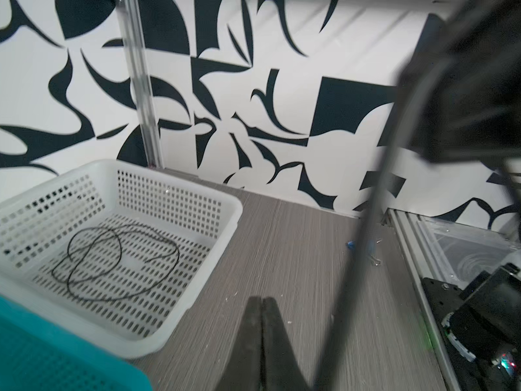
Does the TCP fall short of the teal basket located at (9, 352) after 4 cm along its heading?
Yes
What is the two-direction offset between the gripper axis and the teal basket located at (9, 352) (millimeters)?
left 280, down 178
